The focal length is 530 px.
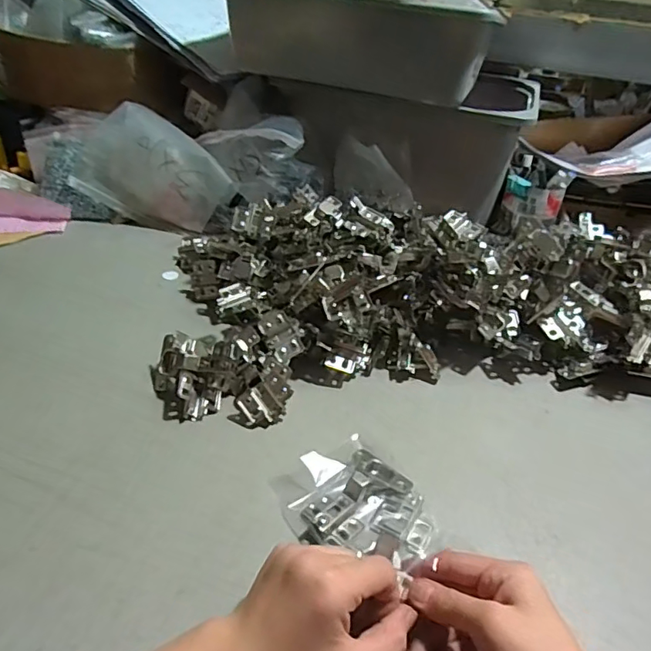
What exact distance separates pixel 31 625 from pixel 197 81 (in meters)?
0.777

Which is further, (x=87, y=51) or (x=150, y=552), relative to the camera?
(x=87, y=51)

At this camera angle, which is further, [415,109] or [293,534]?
[415,109]

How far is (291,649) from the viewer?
1.002 ft

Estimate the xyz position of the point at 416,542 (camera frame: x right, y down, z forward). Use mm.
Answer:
(75, 179, 433)

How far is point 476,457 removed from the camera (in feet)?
1.710

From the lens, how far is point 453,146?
803 millimetres

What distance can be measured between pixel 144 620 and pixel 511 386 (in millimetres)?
438

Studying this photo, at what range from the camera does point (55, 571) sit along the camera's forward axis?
15.60 inches

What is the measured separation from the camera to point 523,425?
21.94 inches

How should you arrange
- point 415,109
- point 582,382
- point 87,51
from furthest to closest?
point 87,51 → point 415,109 → point 582,382

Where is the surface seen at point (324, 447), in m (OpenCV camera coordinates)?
(-0.001, 0.118, 0.509)

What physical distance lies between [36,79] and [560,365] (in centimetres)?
97.0

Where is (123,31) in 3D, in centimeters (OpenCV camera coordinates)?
(-32.3, -47.1, 84.1)

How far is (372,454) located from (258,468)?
0.355 feet

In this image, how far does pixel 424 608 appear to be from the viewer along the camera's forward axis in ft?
1.180

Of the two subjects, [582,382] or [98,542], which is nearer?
[98,542]

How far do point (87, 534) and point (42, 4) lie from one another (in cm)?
94.0

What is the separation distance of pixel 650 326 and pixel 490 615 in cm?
43.3

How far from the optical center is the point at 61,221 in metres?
0.843

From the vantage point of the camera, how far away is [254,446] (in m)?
0.509

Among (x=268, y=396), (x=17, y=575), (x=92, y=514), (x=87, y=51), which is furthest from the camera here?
(x=87, y=51)

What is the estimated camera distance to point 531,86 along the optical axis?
2.983 feet
